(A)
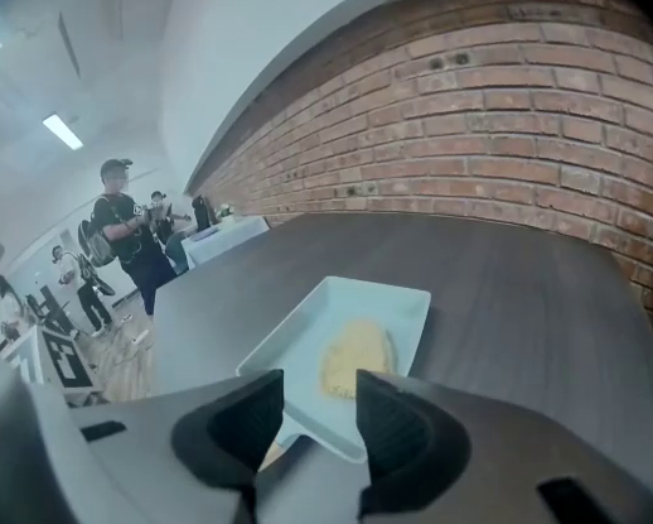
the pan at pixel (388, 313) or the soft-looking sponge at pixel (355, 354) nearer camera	soft-looking sponge
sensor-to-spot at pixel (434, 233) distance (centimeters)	45.5
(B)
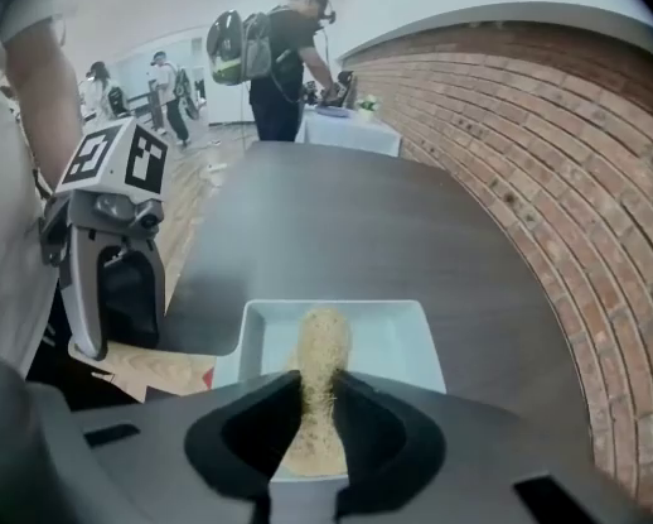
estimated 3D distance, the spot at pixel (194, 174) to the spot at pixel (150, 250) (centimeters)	264.5
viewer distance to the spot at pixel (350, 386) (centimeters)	8.4
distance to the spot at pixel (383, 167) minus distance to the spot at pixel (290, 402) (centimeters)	48.7
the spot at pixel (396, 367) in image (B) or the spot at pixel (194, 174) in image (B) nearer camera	spot at pixel (396, 367) in image (B)
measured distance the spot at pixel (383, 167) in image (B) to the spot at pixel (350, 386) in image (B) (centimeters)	63.7
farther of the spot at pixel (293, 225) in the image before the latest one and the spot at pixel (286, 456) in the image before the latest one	spot at pixel (293, 225) in the image before the latest one
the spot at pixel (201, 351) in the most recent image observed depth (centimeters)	17.3
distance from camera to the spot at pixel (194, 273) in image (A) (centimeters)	61.2
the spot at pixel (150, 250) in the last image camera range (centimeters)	15.5
